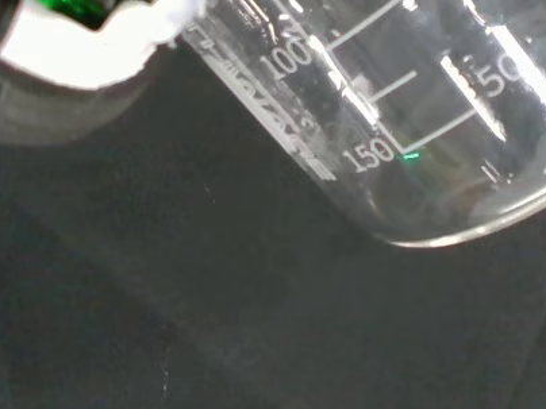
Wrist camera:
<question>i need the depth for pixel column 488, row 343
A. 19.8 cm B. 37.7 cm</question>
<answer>B</answer>
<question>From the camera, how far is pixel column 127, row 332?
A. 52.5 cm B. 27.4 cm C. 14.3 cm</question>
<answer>B</answer>
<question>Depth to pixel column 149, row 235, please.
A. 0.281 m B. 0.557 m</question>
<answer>A</answer>
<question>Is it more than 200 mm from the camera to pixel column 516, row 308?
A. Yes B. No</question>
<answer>A</answer>
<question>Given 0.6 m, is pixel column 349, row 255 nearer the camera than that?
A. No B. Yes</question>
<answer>B</answer>
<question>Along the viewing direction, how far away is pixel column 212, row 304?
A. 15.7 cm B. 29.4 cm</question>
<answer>B</answer>
